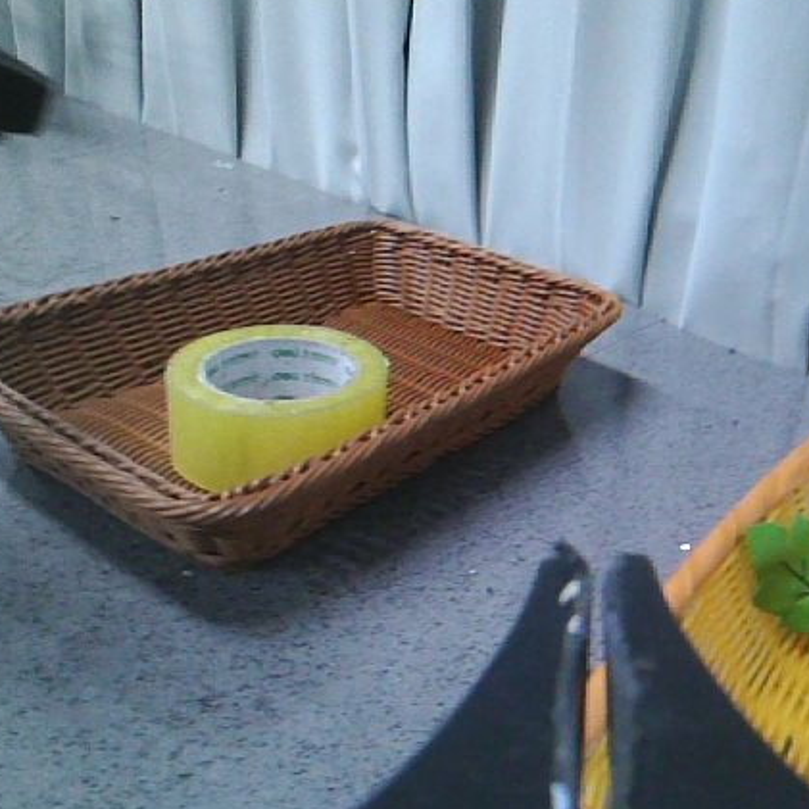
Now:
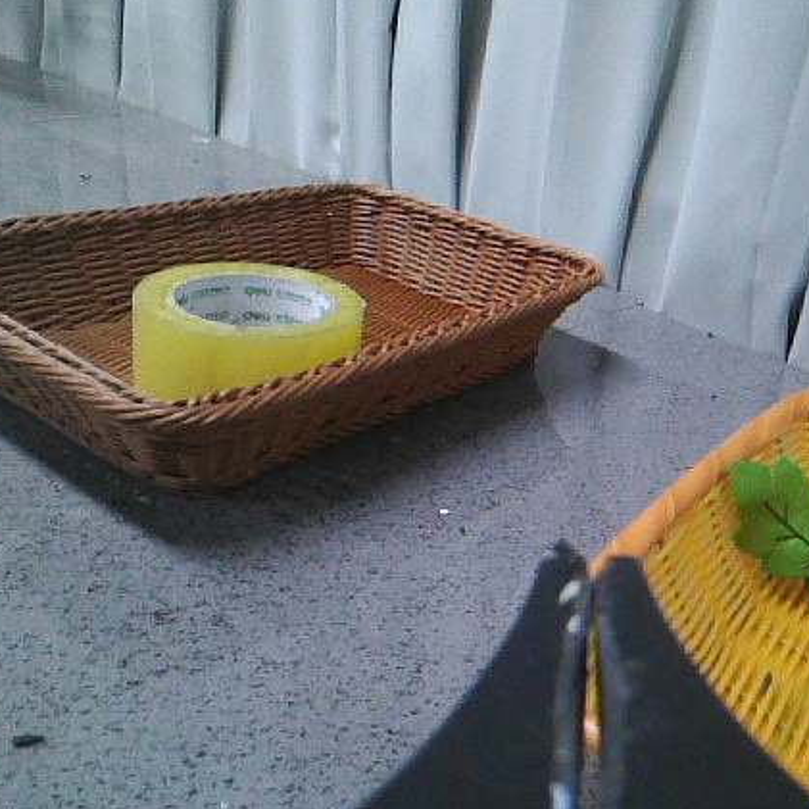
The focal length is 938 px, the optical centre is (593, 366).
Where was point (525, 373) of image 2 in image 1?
[548, 409]
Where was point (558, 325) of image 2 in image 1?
[580, 355]
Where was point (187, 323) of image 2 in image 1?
[218, 402]
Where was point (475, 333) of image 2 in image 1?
[497, 387]
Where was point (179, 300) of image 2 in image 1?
[210, 372]
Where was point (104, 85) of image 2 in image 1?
[128, 111]
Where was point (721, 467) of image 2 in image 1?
[738, 531]
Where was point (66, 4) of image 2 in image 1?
[86, 32]
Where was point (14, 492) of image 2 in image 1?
[63, 577]
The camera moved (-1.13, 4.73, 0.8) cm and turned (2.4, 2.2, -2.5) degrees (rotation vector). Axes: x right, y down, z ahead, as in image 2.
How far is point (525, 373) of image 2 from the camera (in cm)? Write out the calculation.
Match in image 1: (548, 409)
Lens distortion: small
With the camera's turn undone = (548, 409) rotated by (-2.4, -2.2, 2.5) degrees = (509, 446)
Disparity in y = 446 - 373 = 73 px
Pixels from centre = 446 - 366 = 80 px
Depth = (focal length * move down - pixels from centre * move ahead) / disparity = (938 * 4.73 - 80 * 0.8) / 73 = (4436.74 - 64) / 73 = 4372.74 / 73 = 59.9 cm
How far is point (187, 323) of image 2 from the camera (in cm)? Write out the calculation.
Match in image 1: (218, 402)
Lens distortion: small
With the camera's turn undone = (218, 402) rotated by (-2.4, -2.2, 2.5) degrees = (173, 425)
Disparity in y = 425 - 323 = 102 px
Pixels from centre = 425 - 366 = 59 px
Depth = (focal length * move down - pixels from centre * move ahead) / disparity = (938 * 4.73 - 59 * 0.8) / 102 = (4436.74 - 47.2) / 102 = 4389.54 / 102 = 43.0 cm
